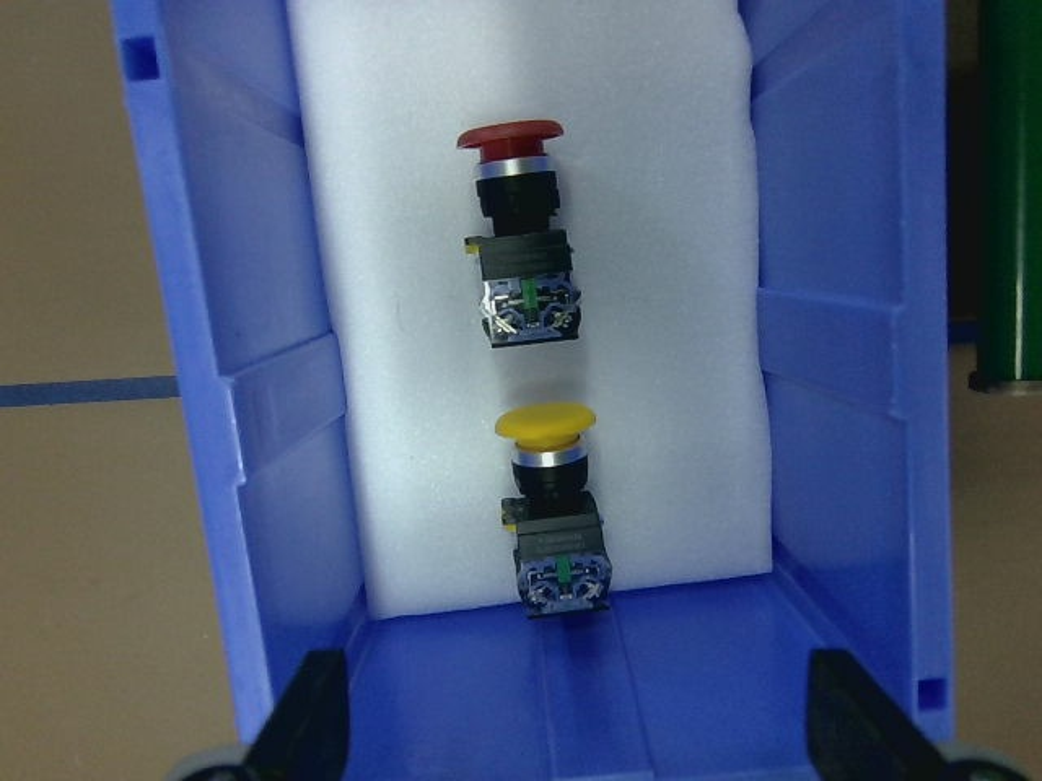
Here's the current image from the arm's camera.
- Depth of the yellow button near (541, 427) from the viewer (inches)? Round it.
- Looks like 11 in.
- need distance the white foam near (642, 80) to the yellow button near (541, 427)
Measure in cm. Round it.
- Somewhere around 14 cm.
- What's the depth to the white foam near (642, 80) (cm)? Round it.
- About 28 cm from the camera.
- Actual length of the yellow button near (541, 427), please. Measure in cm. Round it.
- It's about 3 cm long.
